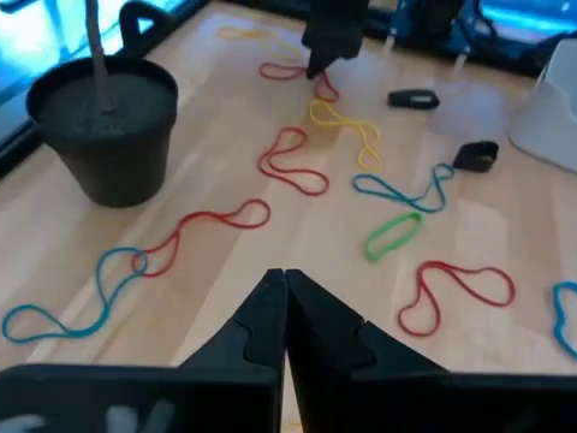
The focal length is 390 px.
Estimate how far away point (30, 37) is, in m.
2.236
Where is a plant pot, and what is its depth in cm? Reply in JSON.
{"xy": [111, 146], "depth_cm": 28.8}
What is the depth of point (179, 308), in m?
0.309
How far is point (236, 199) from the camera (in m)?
0.385
